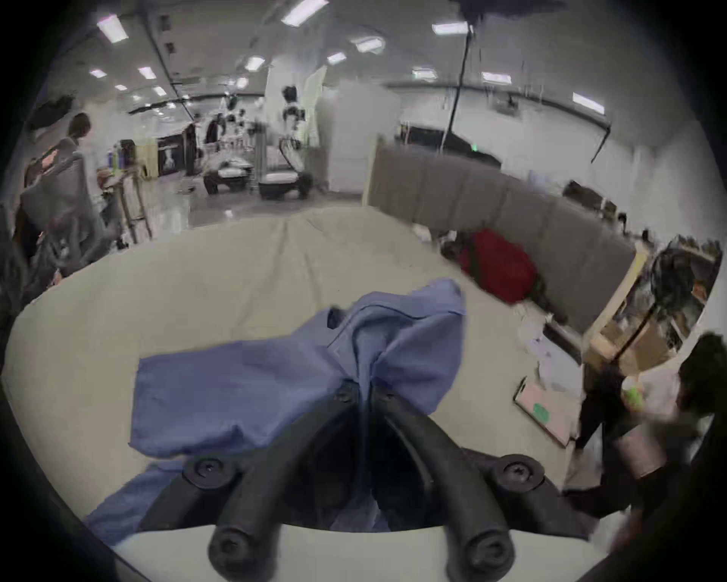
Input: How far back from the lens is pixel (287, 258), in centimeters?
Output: Around 52.7 cm.
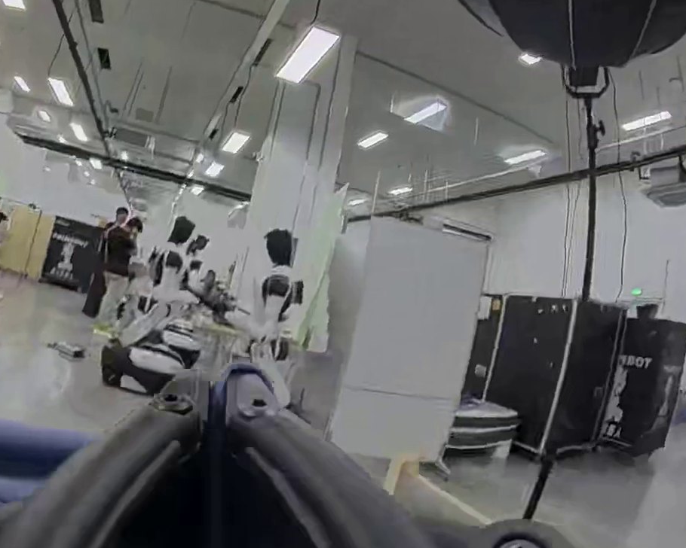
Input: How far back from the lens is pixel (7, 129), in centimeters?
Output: Around 561.5 cm.
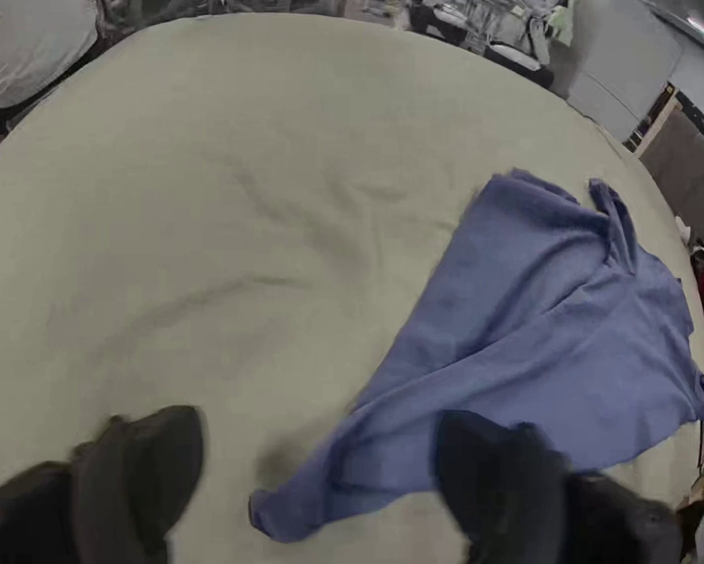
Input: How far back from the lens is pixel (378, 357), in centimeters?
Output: Around 17.0 cm.
